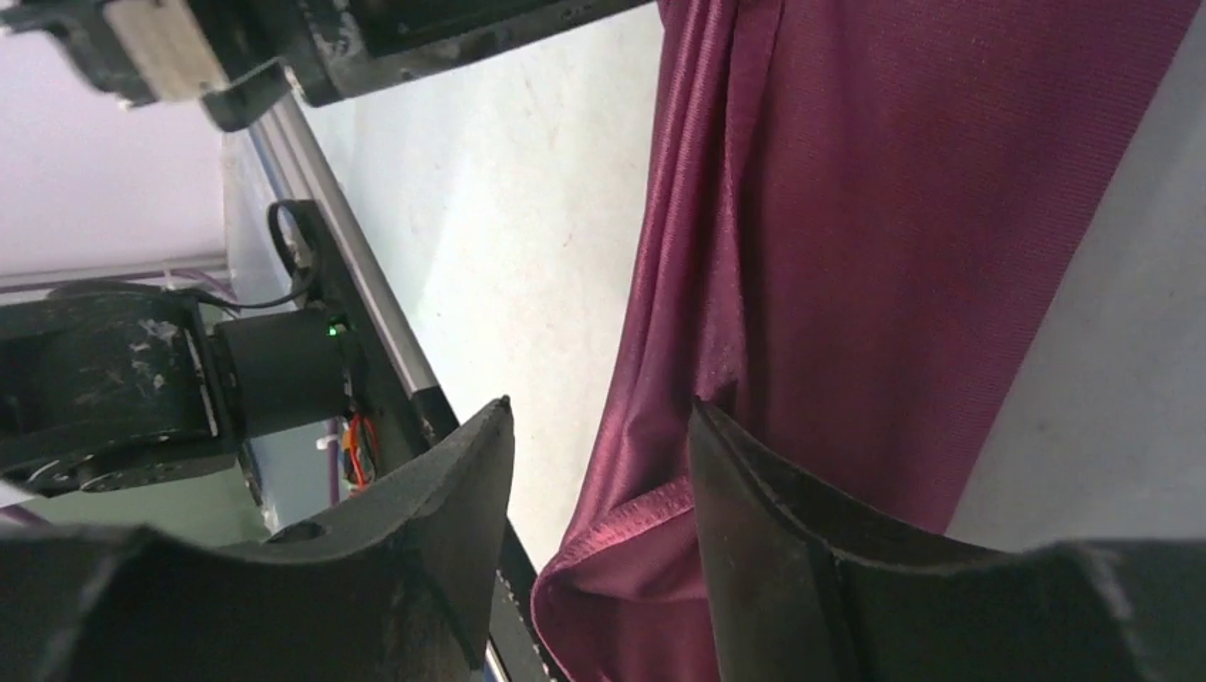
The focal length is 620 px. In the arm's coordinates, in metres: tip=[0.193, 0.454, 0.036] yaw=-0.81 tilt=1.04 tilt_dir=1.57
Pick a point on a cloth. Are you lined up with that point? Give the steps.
Cloth: pixel (893, 134)
Where the gripper would land, going straight down: (625, 403)
Offset right in the image ≈ 0.055 m
Offset up in the image ≈ 0.062 m
Image right, in the arm's axes = (cos(yaw), sin(yaw)) = (cos(-0.81), sin(-0.81)) = (0.689, -0.724)
Image up, in the arm's axes = (-sin(yaw), cos(yaw)) = (0.724, 0.689)
Move = offset right · image right + offset up · image up = 0.055 · (0.689, -0.724) + 0.062 · (0.724, 0.689) = (0.083, 0.003) m
Goal = tip + move = (0.193, 0.454) + (0.083, 0.003) = (0.276, 0.457) m
Distance to move = √(0.083² + 0.003²) = 0.083 m
Lined up (within 0.02 m)? 0.083 ≥ 0.02, so no
